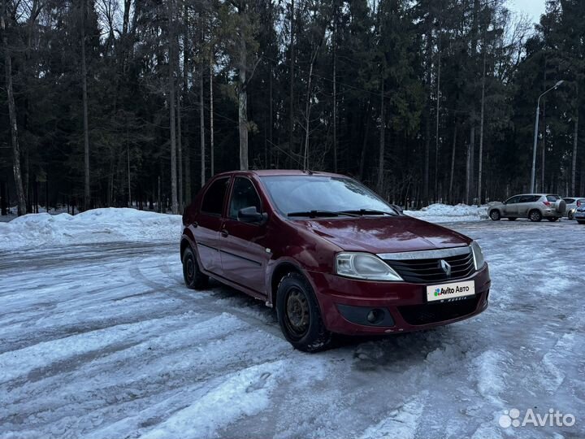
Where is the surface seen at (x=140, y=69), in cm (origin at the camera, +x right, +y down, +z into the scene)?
(-1154, -1142, 3356)

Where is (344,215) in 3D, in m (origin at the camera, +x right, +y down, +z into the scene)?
(0.57, -0.05, 4.82)

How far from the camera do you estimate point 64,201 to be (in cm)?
4844

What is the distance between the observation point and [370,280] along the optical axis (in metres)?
3.60

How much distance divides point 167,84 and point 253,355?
22942mm

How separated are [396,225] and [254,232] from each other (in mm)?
1495

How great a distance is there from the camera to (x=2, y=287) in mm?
6996

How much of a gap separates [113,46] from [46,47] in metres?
7.39

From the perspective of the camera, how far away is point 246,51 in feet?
72.1

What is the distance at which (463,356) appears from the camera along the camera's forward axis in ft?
13.2

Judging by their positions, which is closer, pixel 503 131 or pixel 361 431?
pixel 361 431

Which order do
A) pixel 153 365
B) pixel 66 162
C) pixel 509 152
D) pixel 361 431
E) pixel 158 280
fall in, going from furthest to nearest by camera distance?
pixel 509 152
pixel 66 162
pixel 158 280
pixel 153 365
pixel 361 431

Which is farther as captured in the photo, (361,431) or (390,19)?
(390,19)

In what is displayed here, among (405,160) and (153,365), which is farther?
(405,160)

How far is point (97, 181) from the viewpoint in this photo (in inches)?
1315

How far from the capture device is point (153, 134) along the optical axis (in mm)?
32875

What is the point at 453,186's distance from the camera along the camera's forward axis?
55250mm

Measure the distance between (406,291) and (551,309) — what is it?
131 inches

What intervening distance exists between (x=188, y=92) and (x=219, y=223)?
26.1 metres

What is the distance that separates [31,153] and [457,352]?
33.5 metres

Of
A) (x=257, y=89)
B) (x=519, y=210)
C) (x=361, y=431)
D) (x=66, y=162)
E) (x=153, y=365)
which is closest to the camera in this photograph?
(x=361, y=431)

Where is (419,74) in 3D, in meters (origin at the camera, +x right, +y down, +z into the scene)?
(11.42, -13.03, 39.59)

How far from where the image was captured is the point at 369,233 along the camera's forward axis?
4113 millimetres
